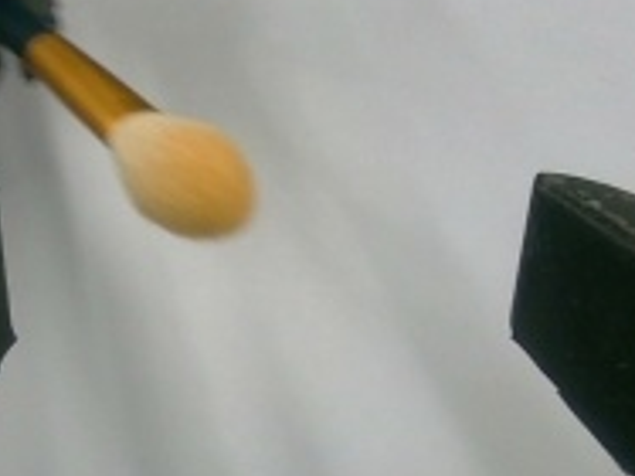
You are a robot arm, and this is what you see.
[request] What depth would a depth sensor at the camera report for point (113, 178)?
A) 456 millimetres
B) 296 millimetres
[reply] B
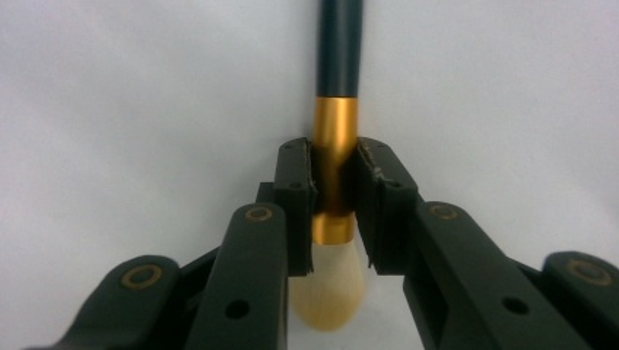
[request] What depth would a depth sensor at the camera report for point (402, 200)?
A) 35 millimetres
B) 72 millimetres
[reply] B
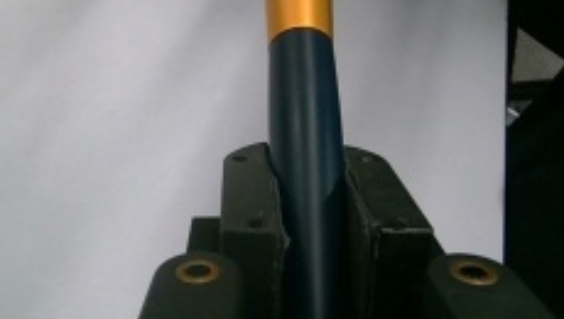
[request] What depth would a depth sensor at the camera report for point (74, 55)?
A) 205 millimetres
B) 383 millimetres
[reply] A
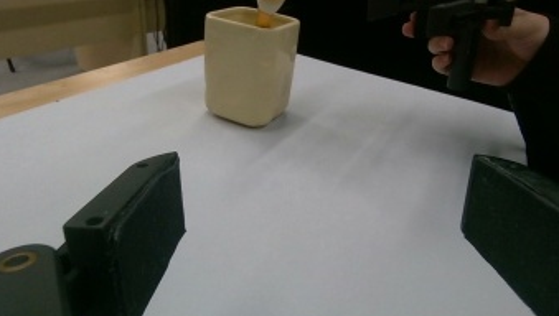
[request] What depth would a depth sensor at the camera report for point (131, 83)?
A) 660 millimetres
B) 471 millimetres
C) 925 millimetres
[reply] B
